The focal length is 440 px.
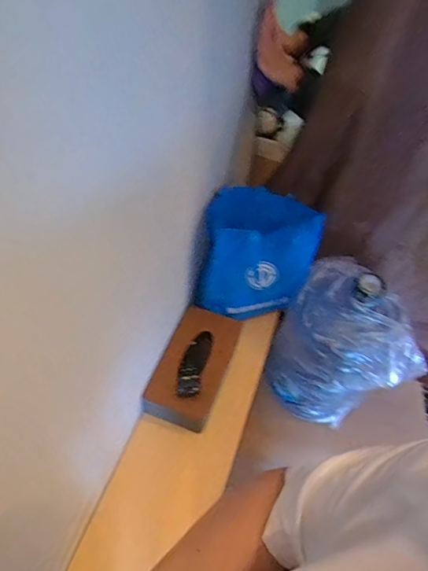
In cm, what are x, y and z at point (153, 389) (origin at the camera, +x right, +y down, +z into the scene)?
(-11.5, 19.6, 82.5)

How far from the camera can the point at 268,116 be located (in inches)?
47.38

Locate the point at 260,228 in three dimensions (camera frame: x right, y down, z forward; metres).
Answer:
(0.099, -0.121, 0.930)

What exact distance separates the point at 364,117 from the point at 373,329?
40.1 centimetres

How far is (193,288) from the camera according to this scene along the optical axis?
3.065ft

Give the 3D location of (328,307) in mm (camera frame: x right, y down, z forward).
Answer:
(234, 44, 899)

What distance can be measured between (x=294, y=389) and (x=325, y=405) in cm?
8.1

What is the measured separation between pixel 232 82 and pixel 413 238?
61.5cm

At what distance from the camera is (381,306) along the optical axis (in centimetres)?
87.4

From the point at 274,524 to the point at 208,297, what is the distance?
0.64 meters

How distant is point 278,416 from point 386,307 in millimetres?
403

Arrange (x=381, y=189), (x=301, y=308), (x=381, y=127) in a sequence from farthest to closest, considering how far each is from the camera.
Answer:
1. (x=381, y=189)
2. (x=301, y=308)
3. (x=381, y=127)

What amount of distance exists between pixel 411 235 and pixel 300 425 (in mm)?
563

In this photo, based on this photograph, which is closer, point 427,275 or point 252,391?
point 252,391

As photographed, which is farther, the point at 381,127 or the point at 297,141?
the point at 297,141

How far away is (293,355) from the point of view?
962mm

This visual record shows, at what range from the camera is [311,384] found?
1.00 m

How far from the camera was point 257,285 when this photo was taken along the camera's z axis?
0.96 meters

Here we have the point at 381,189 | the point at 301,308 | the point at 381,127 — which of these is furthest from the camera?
the point at 381,189

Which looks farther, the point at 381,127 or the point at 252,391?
the point at 252,391

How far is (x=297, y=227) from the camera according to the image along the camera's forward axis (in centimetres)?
91.5

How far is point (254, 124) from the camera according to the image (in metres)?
1.13

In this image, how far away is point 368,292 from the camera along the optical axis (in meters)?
0.87
